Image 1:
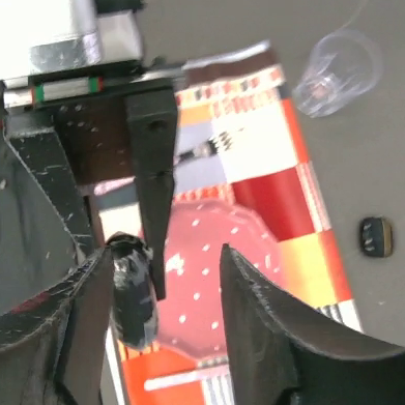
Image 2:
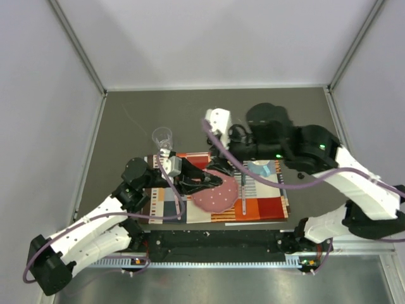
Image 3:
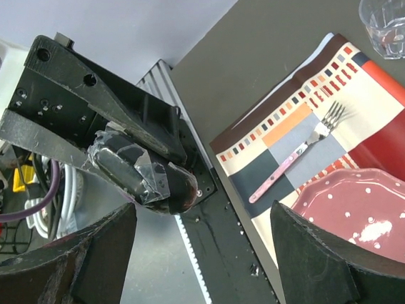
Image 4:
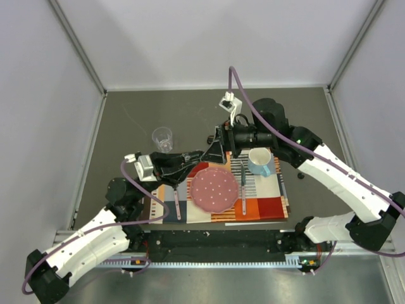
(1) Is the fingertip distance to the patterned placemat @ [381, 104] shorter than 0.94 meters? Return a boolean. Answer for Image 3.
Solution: True
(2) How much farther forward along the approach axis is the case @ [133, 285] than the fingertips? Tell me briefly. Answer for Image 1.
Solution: 0.024 meters in the pointing direction.
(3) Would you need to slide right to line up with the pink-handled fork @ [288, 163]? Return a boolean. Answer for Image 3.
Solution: True
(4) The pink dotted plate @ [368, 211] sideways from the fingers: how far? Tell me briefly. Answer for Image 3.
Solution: 0.221 meters right, approximately.
